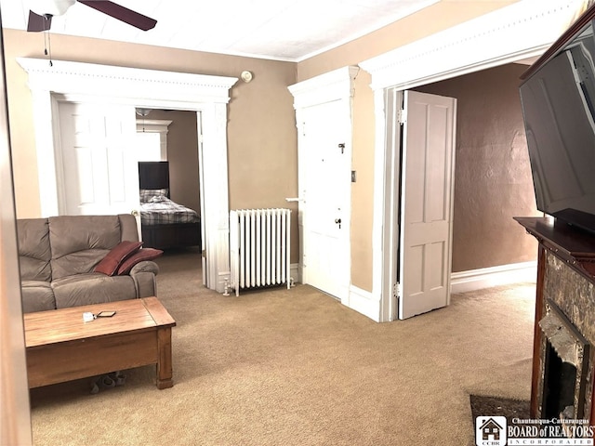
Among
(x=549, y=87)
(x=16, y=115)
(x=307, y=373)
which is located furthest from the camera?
(x=16, y=115)

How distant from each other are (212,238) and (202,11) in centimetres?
230

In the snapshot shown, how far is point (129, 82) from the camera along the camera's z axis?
4.42m

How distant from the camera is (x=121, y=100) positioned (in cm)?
452

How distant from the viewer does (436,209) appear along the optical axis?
4.27m

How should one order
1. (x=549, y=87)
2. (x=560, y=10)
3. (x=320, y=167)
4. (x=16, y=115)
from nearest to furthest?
(x=549, y=87), (x=560, y=10), (x=16, y=115), (x=320, y=167)

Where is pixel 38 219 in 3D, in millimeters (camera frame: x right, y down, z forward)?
(-2187, -27, 3879)

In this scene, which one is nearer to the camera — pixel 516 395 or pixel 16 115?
pixel 516 395

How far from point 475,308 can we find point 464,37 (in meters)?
2.54

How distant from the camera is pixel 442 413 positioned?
256 centimetres

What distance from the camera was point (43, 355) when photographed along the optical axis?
2.50 metres

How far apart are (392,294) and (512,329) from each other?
3.37 feet

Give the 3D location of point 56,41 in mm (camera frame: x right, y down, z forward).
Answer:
(-2167, -1633, 4125)

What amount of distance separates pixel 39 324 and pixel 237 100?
3063 mm

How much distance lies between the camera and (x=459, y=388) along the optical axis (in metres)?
2.84

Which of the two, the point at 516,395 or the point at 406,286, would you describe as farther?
the point at 406,286

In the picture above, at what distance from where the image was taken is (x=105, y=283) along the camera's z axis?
11.5 feet

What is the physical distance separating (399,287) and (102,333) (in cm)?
252

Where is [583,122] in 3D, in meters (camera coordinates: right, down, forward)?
(0.99, -0.35, 1.58)

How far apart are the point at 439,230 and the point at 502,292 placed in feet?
4.40

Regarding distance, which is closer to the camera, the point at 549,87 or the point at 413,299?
the point at 549,87

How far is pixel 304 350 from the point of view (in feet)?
11.2

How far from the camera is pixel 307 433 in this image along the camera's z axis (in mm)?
2373
